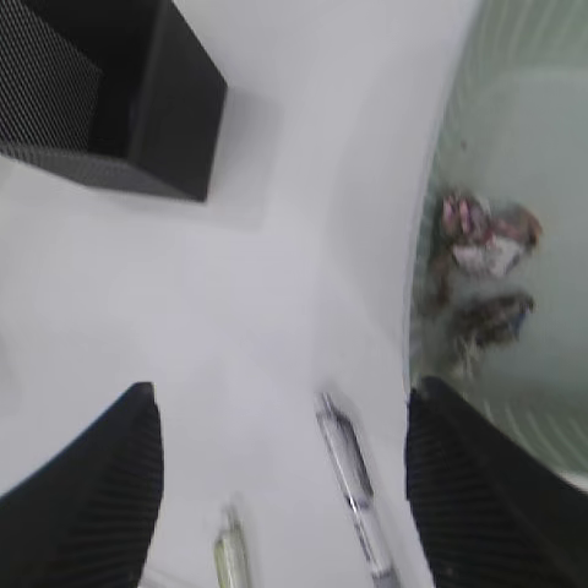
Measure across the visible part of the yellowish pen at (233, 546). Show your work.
Physical size ≈ 1.6 cm
Endpoints: (214, 549), (245, 545)
Size in pixels = √((245 − 214)² + (549 − 545)²) = 31 px
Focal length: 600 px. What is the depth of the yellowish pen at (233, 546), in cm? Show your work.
Distance = focal length × physical size ÷ size in pixels = 600 × 1.6 ÷ 31 = 31.0 cm
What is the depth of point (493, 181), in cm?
30.2
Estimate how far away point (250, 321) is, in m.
0.318
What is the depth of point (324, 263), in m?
0.314
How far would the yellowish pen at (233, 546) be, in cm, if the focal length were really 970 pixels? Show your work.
Distance = focal length × physical size ÷ size in pixels = 970 × 1.6 ÷ 31 = 50.1 cm
